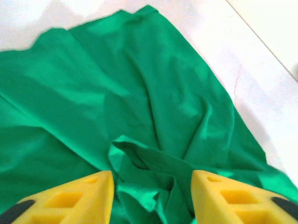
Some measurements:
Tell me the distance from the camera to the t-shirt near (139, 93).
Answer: About 27.4 centimeters.
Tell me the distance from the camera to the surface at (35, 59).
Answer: About 22.8 centimeters.
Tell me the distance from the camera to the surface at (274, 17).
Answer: About 55.5 centimeters.
